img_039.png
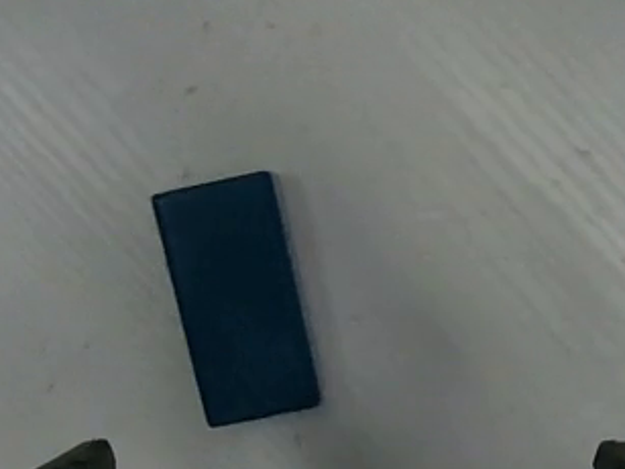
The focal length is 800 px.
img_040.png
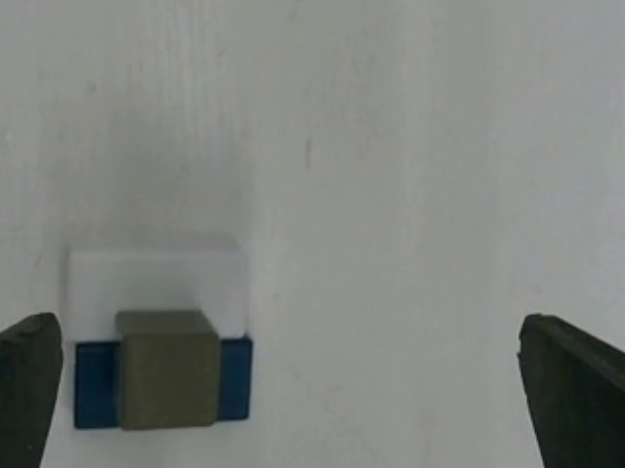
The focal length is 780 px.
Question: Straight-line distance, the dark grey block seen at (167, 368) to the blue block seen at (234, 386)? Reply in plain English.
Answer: ~3.9 centimetres

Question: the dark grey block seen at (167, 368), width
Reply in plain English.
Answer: My estimate is 2.9 centimetres.

